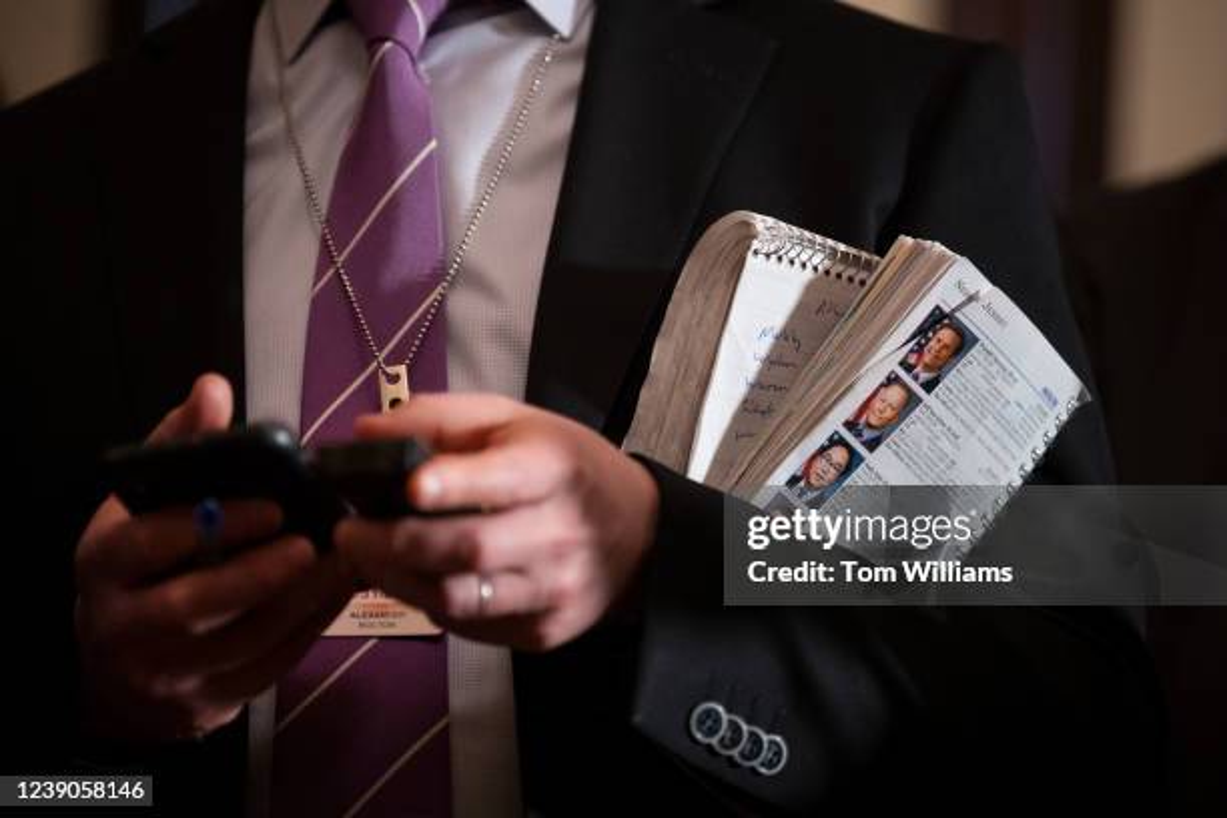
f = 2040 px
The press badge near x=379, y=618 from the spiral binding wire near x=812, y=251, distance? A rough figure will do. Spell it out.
two hundred sixty millimetres
